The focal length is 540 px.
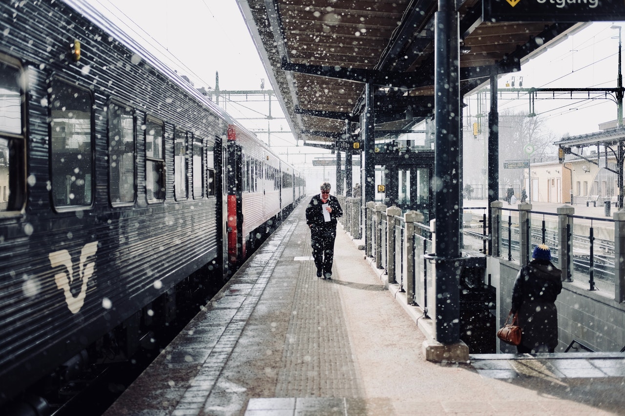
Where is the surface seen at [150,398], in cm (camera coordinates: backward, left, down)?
(-390, 117, 137)

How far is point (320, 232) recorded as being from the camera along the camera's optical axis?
8844 millimetres

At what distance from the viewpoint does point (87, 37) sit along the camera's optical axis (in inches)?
165

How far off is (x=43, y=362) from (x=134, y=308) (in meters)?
1.67

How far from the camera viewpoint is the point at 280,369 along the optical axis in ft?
14.6

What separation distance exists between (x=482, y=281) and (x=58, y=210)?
36.0ft

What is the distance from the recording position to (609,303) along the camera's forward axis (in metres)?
6.89

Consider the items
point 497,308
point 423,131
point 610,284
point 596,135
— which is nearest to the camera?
point 610,284

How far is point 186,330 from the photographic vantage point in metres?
5.77

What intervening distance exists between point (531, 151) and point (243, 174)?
26.1 meters

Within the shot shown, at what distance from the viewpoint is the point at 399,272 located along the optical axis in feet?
24.3

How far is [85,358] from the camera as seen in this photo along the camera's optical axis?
443cm

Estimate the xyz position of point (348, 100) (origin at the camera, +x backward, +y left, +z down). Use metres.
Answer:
(-16.36, -1.08, -3.25)

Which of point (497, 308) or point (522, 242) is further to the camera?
point (497, 308)

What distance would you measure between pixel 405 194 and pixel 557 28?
8146 millimetres

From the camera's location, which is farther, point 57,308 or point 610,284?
point 610,284

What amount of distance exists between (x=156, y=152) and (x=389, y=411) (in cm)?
382

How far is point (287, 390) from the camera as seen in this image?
4.00 meters

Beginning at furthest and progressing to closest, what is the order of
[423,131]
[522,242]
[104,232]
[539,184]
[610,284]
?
1. [539,184]
2. [423,131]
3. [522,242]
4. [610,284]
5. [104,232]

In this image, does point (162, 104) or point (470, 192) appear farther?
point (470, 192)

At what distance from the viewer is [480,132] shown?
3138 cm

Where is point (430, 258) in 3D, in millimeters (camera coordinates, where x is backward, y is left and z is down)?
(-4793, -1042, 444)

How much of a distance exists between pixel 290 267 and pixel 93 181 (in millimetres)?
6176
